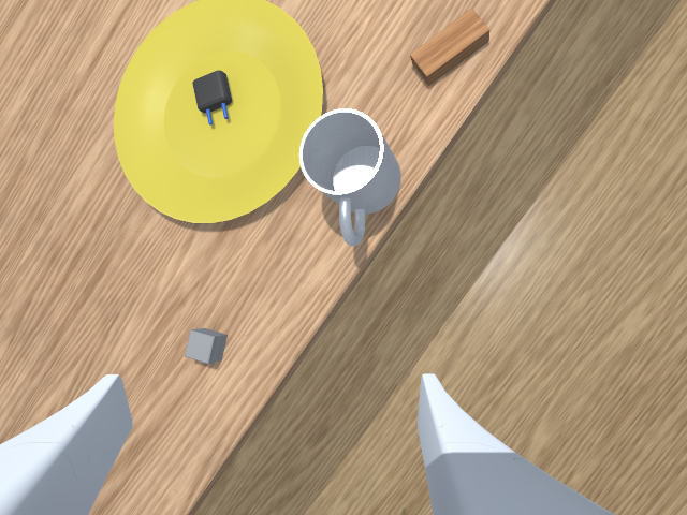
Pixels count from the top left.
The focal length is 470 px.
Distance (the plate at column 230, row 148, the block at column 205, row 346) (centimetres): 20.8
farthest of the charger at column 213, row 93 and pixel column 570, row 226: pixel column 570, row 226
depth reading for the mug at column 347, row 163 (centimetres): 46.4
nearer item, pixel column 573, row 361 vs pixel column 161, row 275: pixel column 161, row 275
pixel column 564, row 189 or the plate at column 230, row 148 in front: plate at column 230, row 148
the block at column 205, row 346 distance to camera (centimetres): 46.2
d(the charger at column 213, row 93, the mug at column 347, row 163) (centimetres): 16.4
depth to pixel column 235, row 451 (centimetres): 49.1
